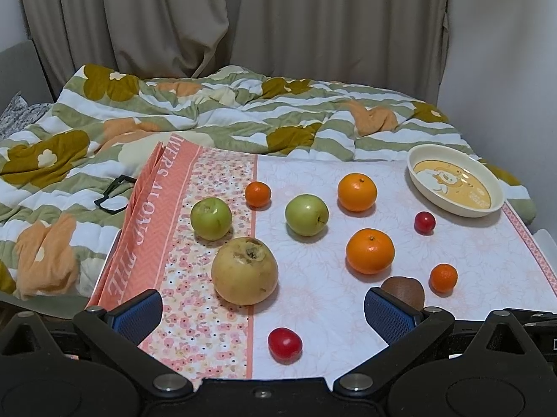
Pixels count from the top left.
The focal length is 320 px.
(1) If the camera turned away from the cloth at pixel (475,247) by mistake, from which edge of the view would the cloth at pixel (475,247) leave, right or left?
Solution: right
(2) With a dark bar growing down from the image's top, would the pear stay uncovered longer than the red fruit at pixel (285,345)?
Solution: no
(3) Sliding the bowl at pixel (424,190) straight sideways out of the frame, which way is the shorter trip, right or left?
Solution: right
